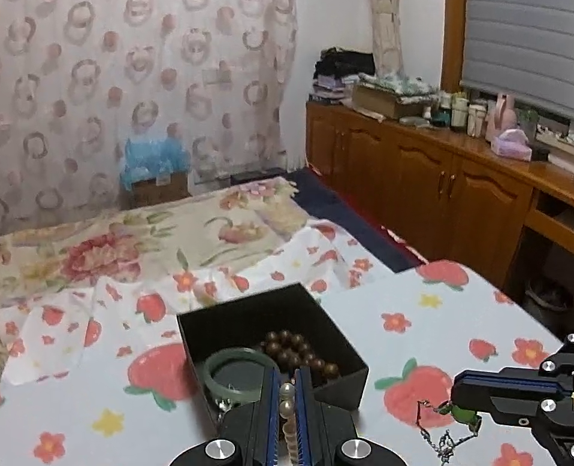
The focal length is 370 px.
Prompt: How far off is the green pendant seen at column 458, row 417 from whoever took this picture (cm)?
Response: Around 15.4cm.

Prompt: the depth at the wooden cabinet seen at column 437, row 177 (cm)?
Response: Around 151.9cm.

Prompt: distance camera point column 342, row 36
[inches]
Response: Around 85.1in.

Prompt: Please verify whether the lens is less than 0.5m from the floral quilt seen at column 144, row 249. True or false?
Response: False.

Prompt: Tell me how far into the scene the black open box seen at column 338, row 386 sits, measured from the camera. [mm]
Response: Around 261mm.

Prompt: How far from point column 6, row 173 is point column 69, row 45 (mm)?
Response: Around 752mm.

